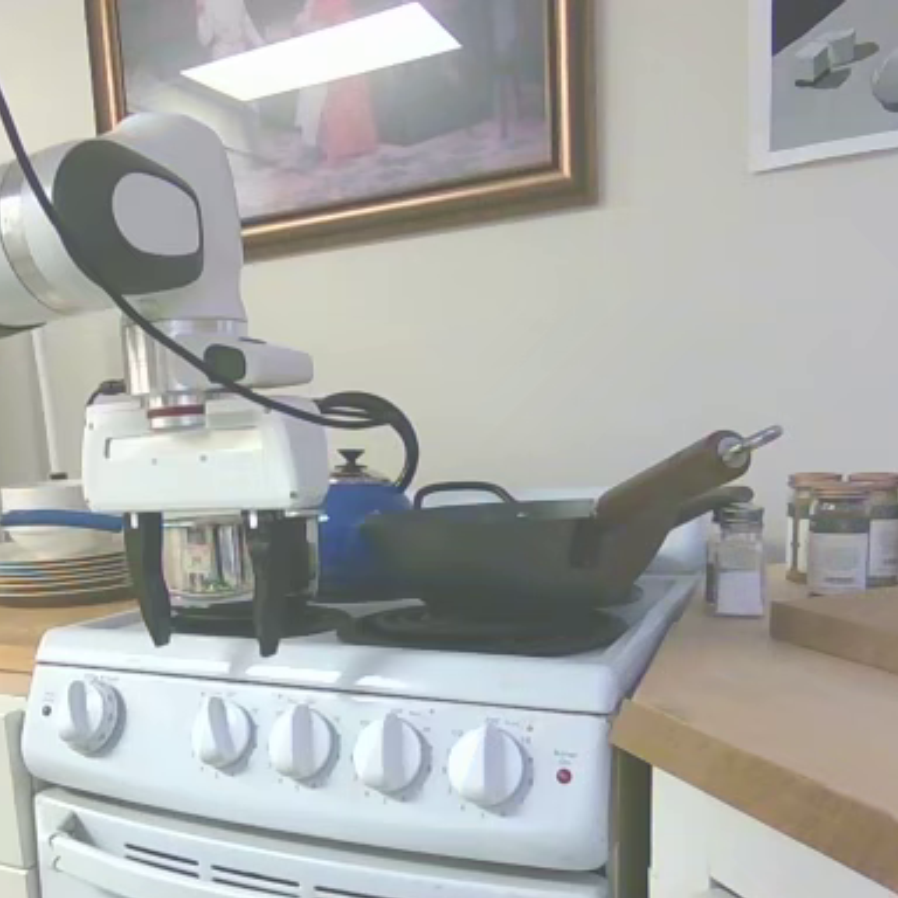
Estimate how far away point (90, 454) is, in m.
0.68
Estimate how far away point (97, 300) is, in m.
0.54
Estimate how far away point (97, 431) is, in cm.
67.1
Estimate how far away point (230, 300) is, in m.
0.61
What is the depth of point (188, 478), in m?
0.63
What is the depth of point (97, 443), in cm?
67.2
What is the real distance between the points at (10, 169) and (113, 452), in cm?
20.3
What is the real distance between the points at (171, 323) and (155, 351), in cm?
2.1
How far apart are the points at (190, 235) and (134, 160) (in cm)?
5.3
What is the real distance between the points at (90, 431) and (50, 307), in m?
0.13
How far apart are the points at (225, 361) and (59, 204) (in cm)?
13.2
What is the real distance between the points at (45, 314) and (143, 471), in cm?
12.9
